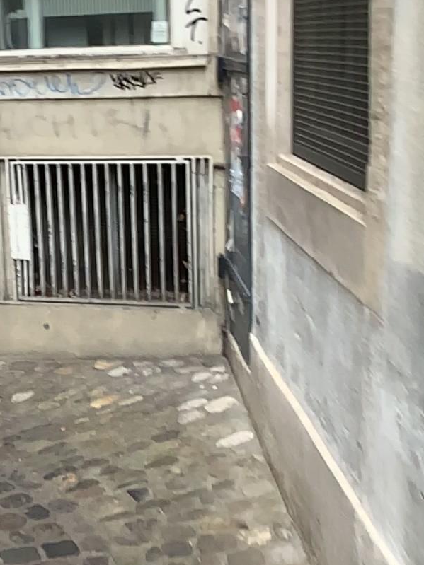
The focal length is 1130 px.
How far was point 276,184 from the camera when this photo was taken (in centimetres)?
323

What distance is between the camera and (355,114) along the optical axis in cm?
263

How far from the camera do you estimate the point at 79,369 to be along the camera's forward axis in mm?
4449

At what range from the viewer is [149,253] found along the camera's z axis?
4.56m

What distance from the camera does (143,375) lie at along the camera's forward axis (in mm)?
4345

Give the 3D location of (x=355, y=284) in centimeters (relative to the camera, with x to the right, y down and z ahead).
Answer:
(29, 1, 237)

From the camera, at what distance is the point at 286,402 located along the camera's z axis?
123 inches

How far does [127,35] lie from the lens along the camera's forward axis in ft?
15.6

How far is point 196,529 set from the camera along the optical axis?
10.2 feet

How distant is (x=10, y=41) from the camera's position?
474 cm
